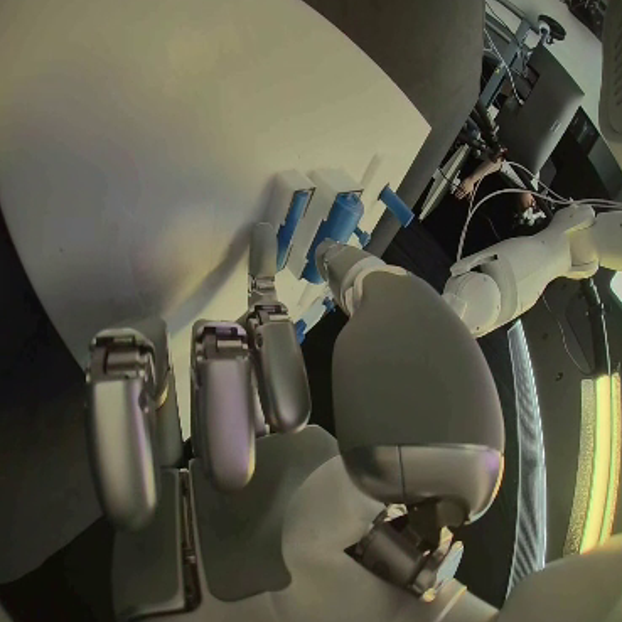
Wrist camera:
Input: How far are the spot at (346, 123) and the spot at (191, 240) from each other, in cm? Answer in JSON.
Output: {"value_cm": 10.5}
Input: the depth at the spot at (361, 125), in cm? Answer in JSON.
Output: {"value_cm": 13.3}
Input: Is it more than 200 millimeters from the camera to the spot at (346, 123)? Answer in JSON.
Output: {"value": false}
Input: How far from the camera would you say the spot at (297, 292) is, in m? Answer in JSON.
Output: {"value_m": 0.256}
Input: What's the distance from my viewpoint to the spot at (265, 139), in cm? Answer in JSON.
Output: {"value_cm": 8.6}
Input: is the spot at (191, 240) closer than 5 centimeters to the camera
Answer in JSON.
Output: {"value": false}
